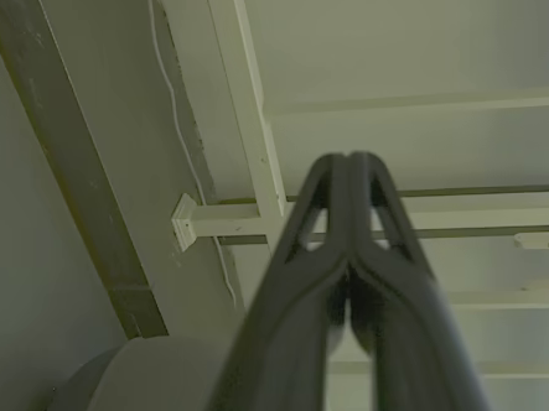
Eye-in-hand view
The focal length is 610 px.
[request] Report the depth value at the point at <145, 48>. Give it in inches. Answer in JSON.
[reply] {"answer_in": 36.1}
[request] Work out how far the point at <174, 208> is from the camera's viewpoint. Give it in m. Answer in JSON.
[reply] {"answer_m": 1.022}
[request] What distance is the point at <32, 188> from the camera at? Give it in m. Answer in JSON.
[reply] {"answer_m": 0.776}
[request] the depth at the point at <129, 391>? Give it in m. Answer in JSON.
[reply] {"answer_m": 0.707}
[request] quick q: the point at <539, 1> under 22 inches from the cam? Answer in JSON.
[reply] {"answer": false}
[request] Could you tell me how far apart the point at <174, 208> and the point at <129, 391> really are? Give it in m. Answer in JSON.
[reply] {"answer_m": 0.375}
